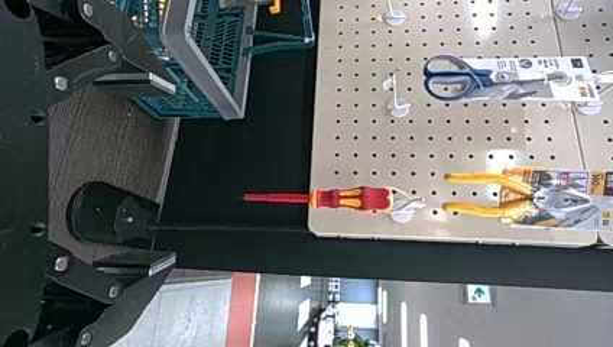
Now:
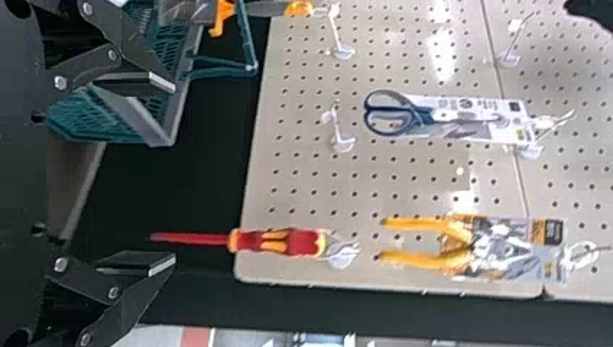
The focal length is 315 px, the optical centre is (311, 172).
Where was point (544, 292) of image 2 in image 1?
[599, 241]
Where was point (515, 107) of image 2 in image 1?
[577, 64]
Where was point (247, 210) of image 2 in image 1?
[315, 174]
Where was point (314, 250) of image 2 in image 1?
[385, 205]
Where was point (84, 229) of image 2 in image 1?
[173, 194]
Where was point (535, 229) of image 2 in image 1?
[595, 180]
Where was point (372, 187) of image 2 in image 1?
[429, 148]
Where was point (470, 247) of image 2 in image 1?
[529, 198]
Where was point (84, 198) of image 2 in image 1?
[169, 168]
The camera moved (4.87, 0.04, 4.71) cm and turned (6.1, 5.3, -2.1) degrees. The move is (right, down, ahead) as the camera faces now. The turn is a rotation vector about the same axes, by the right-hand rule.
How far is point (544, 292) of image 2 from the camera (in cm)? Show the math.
Same point in image 1: (599, 241)
Lens distortion: small
Corrected for the turn = (599, 241) rotated by (-6.1, -5.3, 2.1) degrees = (554, 280)
Disparity in y = 280 - 292 = -12 px
Pixels from centre = 280 - 172 = 108 px
Depth = (focal length · move down - pixels from centre · move ahead) / disparity = (315 · 0.04 - 108 · 4.71) / (-12) = (12.6 - 508.68) / (-12) = -496.08 / (-12) = 41.3 cm
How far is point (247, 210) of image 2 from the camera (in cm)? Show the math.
Same point in image 1: (315, 174)
Lens distortion: small
Corrected for the turn = (315, 174) rotated by (-6.1, -5.3, 2.1) degrees = (285, 207)
Disparity in x = 285 - 247 = 38 px
Pixels from centre = 285 - 311 = -26 px
Depth = (focal length · move right - pixels from centre · move ahead) / disparity = (315 · 4.87 - (-26) · 4.71) / 38 = (1534.05 - (-122.46)) / 38 = 1656.51 / 38 = 43.6 cm
